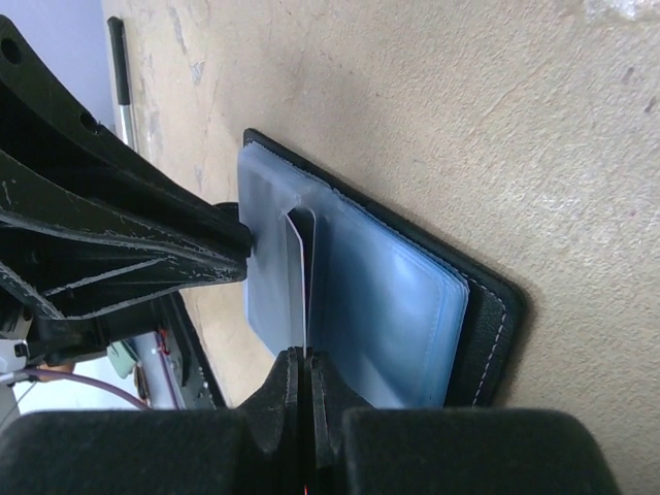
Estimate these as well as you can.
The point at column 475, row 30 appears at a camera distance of 101 millimetres.
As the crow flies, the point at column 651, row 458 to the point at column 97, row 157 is 179 millimetres.
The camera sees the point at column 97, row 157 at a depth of 159 millimetres.
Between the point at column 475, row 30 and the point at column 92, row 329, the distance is 479 millimetres.
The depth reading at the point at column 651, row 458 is 88 millimetres.
